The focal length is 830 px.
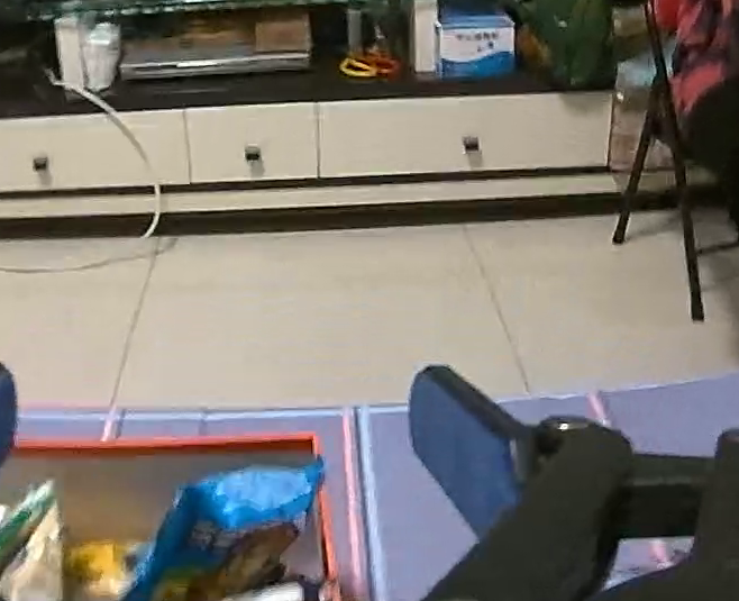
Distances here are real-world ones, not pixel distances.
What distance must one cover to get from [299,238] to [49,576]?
4.328 ft

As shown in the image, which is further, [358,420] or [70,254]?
[70,254]

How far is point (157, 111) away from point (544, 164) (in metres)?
0.73

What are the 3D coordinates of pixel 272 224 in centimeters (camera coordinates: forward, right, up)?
(162.5, -18.9, 14.9)

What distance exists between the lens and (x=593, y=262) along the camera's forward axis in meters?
1.50

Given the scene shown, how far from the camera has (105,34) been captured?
4.808 ft

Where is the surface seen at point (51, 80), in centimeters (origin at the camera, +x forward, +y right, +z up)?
(154.1, -63.0, 43.4)

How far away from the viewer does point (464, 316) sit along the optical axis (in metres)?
1.37

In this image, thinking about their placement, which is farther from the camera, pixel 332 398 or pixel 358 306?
pixel 358 306

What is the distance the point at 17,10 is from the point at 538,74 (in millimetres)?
1013

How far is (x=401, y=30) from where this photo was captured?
156.0 cm

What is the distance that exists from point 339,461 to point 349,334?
2.732 ft

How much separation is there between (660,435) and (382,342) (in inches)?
32.52

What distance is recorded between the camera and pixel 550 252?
60.36 inches

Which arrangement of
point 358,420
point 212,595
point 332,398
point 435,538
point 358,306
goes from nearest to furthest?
point 212,595 < point 435,538 < point 358,420 < point 332,398 < point 358,306

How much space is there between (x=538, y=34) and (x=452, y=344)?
0.59 m

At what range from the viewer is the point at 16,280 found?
1.44 m

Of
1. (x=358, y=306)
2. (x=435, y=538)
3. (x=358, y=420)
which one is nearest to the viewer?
(x=435, y=538)

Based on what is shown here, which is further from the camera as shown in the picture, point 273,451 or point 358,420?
point 358,420

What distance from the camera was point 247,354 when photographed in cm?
128.4

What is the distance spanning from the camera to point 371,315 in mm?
1375

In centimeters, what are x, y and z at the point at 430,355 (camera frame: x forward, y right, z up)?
(128.1, 9.4, -8.5)

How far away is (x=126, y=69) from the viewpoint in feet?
4.92
